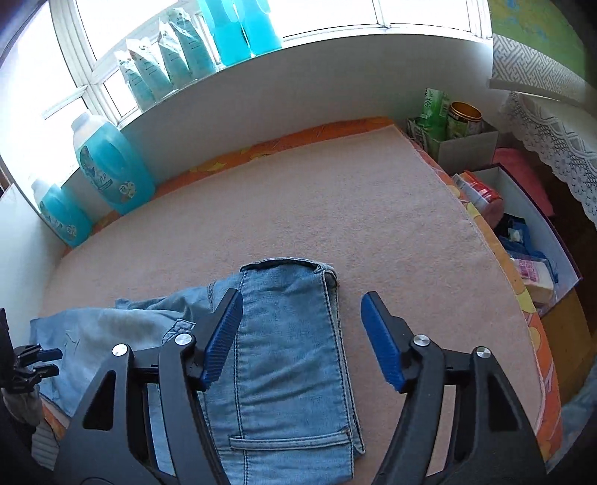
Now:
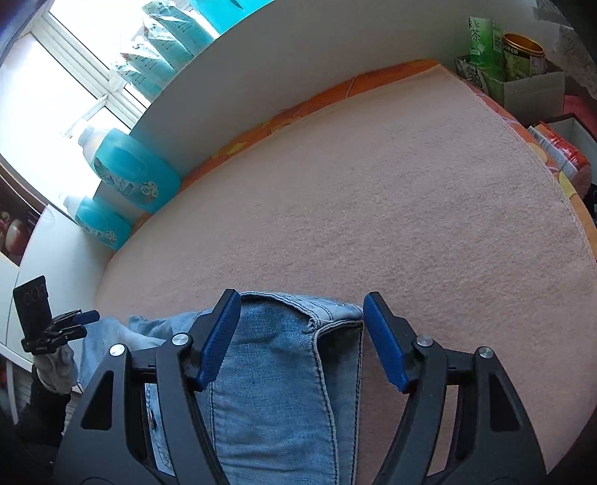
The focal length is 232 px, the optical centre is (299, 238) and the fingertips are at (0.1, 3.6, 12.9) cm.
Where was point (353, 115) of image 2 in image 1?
[323, 156]
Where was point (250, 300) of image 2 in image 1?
[264, 267]
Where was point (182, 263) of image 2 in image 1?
[171, 257]
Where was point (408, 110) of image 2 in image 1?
[364, 158]
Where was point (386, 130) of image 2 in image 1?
[347, 171]
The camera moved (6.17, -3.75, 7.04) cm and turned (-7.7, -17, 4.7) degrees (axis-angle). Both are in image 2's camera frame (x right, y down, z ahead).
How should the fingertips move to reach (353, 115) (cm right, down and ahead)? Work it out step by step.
In image 1: (323, 156)
Lens distortion: too large to triangulate
Depth: about 24.6 cm
Right of the camera: about 6.5 cm
Down from the camera: about -14.8 cm
From the fingertips = (right, down, depth) - fingertips = (6.5, -14.8, 24.6) - (0.1, 3.6, 12.9) = (6.4, -18.4, 11.7) cm
Between the fingers? no
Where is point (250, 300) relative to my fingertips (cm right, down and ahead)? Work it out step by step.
In image 1: (264, 267)
Lens distortion: small
With the camera's turn undone = (264, 267) rotated by (7.7, 17, -4.7) degrees = (335, 235)
Parallax in x = 335 - 250 = 85 px
Pixels from centre = 335 - 299 = 36 px
Depth = (focal length * move right - pixels from centre * move ahead) / parallax = (232 * 6.17 - 36 * 7.04) / 85 = (1431.44 - 253.44) / 85 = 1178 / 85 = 13.9 cm
Right of the camera: about -3.1 cm
Down from the camera: about 3.9 cm
From the fingertips = (right, down, depth) - fingertips = (-3.1, 3.9, 13.9) - (0.1, 3.6, 12.9) = (-3.2, 0.3, 1.0) cm
Between the fingers? maybe
